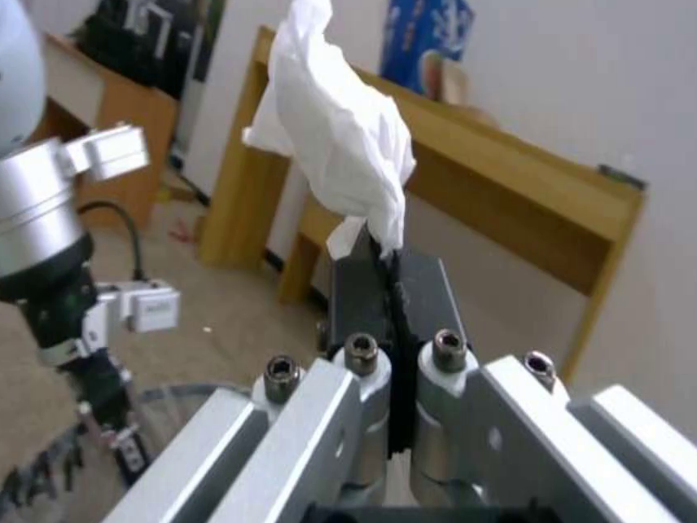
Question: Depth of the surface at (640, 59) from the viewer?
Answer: 1.18 m or so.

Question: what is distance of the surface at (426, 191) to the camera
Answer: About 1.46 m.

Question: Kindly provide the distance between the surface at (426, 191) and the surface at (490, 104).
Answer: 0.32 m or so.

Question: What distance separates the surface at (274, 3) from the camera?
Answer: It's about 2.03 m away.

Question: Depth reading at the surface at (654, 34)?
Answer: Roughly 1.16 m from the viewpoint.

